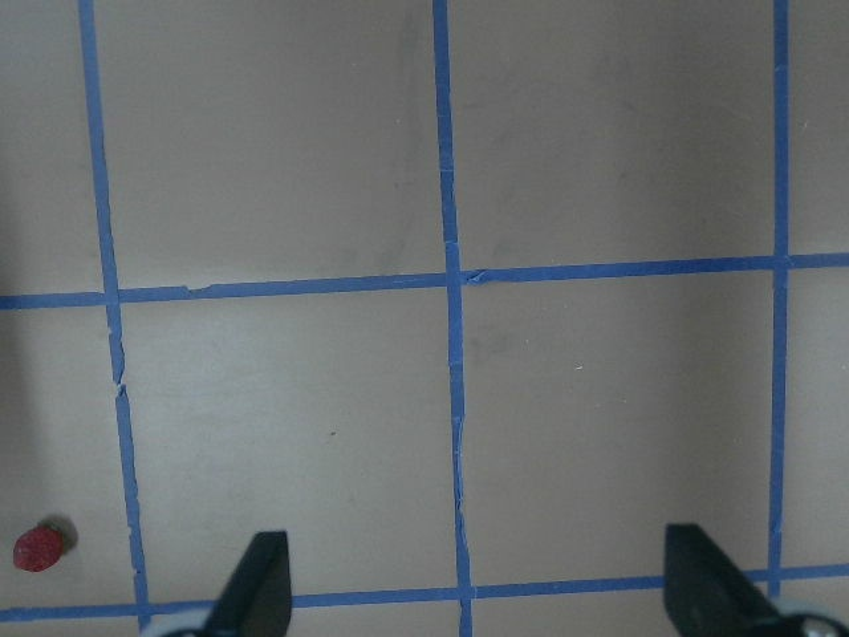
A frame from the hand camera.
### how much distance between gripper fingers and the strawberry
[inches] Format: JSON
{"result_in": 16.3}

